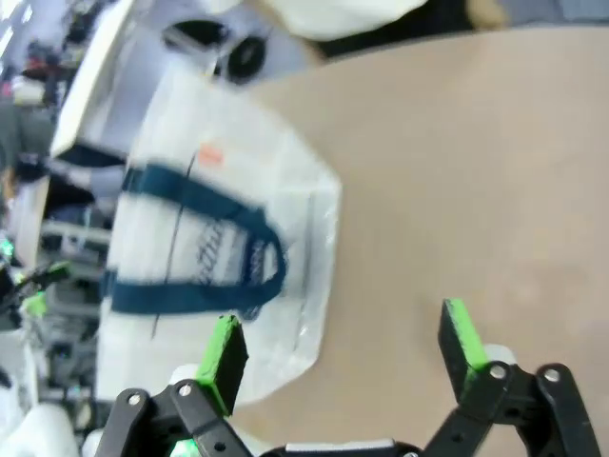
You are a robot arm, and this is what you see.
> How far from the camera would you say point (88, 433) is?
About 237.3 centimeters.
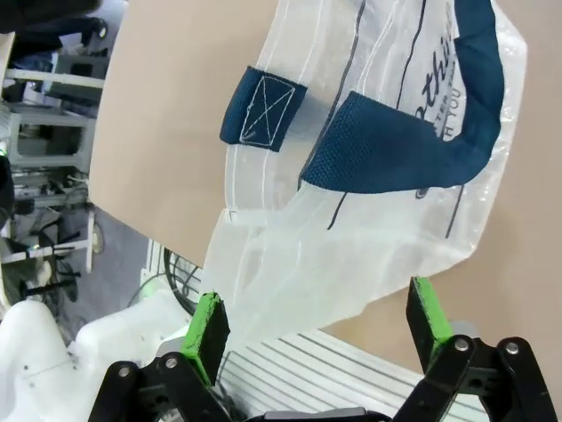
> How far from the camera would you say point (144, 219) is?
About 53.4 centimeters.
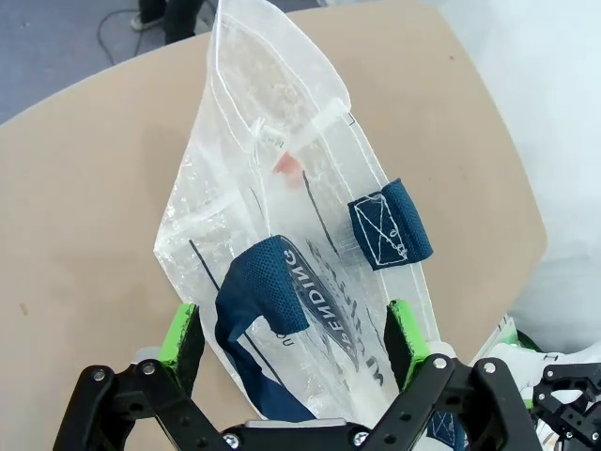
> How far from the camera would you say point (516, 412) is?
About 7.0 centimeters.
